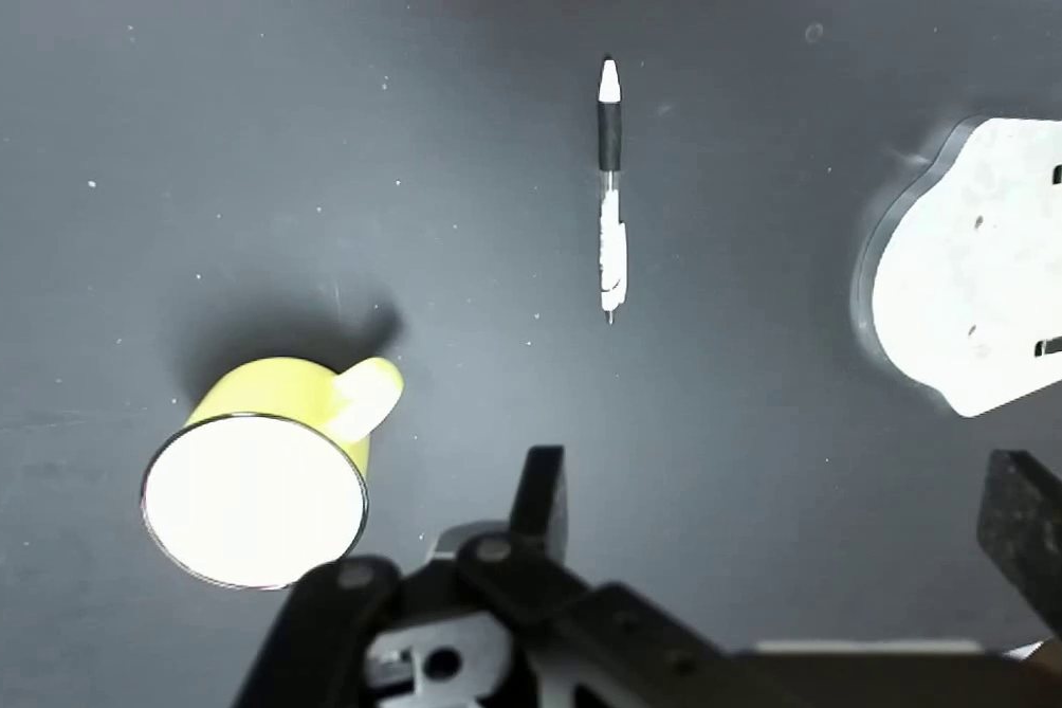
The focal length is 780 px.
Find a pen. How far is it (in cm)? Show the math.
Location: (608, 93)
Edges: (611, 58), (613, 316)
Span in the image = sqrt((613 - 611)^2 + (316 - 58)^2) = 258 px
Real span: about 13.7 cm
Depth = focal length * real span / span in the image = 780 * 13.7 / 258 = 41.4 cm
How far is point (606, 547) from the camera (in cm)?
51.6
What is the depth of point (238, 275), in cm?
39.7
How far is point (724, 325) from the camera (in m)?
0.47
